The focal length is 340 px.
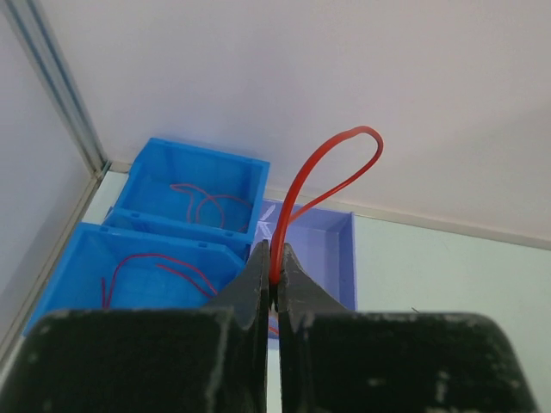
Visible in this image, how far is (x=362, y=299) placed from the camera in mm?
572

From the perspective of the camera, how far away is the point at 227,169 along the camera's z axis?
1.894ft

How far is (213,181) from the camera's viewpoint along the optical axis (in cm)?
61.1

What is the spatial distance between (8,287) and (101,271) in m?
0.13

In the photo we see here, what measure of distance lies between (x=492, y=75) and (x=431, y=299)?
14.55 inches

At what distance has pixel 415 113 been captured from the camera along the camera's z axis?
0.48m

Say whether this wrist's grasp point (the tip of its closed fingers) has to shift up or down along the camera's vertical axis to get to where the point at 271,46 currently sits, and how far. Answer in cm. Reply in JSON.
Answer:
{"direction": "up", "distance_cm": 22.4}

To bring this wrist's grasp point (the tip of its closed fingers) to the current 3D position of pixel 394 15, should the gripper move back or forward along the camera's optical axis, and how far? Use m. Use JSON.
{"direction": "forward", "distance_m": 0.228}

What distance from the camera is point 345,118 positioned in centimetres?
50.7

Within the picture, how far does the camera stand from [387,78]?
444 millimetres

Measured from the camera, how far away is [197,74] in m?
0.47

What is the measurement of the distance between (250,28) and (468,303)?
0.57 meters

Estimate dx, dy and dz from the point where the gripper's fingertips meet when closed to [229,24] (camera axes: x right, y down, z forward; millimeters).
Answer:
(-58, -243, 259)

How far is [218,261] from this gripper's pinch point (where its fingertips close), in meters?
0.36

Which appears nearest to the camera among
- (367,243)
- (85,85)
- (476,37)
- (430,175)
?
(476,37)

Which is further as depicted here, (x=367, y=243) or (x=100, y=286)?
(x=367, y=243)

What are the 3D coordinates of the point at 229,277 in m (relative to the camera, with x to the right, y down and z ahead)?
(-0.077, 0.107, 0.526)

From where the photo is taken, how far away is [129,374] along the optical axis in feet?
0.10

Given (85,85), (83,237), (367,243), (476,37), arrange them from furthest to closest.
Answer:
(367,243), (85,85), (83,237), (476,37)

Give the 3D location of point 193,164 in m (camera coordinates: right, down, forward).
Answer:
(-0.147, -0.076, 0.580)

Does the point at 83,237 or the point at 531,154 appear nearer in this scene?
the point at 83,237

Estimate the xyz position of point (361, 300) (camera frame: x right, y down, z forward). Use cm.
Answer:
(14.1, 15.6, 57.1)

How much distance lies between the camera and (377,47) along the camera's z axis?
410mm

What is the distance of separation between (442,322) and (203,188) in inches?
24.32

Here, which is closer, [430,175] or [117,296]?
[117,296]

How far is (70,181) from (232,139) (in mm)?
299

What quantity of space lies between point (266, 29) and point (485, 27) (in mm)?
251
